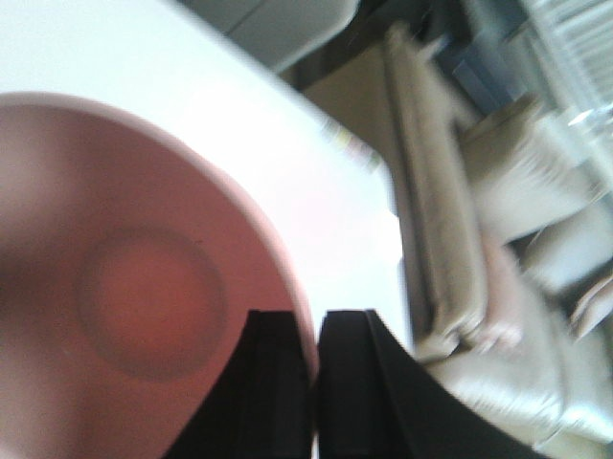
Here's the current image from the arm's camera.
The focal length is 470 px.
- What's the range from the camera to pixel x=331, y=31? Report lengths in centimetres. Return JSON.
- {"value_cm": 98.7}
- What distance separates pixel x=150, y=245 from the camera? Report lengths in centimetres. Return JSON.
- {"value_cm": 17.6}
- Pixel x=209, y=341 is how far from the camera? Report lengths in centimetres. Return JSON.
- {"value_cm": 17.4}
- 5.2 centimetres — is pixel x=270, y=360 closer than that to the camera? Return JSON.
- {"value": false}
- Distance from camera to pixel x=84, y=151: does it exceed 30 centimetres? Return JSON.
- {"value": false}
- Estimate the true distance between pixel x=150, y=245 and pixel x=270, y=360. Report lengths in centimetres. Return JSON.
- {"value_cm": 9.6}
